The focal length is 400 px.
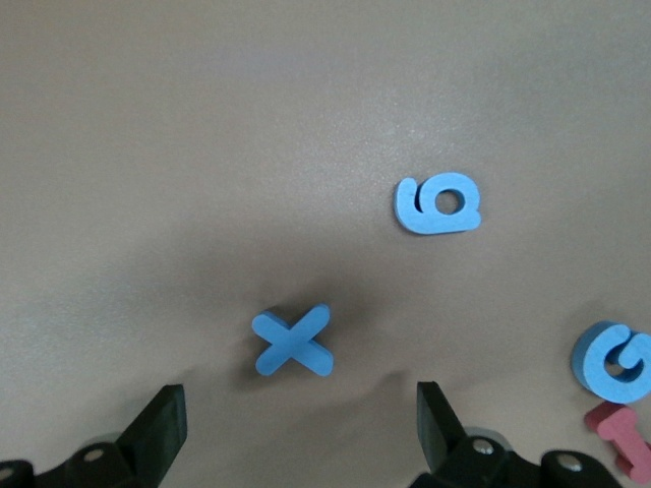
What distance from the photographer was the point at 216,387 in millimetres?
167

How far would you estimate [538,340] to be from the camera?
0.537ft

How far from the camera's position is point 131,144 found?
15.9 cm

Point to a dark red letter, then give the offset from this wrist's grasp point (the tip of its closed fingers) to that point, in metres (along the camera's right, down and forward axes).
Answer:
[620, 432], offset (0.132, 0.017, -0.003)

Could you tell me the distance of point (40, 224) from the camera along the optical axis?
16.2cm

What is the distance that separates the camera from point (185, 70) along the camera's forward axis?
157 millimetres

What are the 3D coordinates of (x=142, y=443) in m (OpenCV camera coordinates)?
(-0.054, 0.058, 0.114)

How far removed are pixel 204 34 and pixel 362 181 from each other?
0.086m

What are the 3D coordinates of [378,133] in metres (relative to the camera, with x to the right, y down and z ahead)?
(0.020, -0.045, 0.158)

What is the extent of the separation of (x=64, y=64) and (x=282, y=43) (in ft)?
0.289

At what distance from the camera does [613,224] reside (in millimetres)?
159

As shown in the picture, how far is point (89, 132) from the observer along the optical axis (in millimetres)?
159

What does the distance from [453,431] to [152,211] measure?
0.137 m

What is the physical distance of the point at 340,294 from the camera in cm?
16.3

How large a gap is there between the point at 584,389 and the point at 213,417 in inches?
6.25
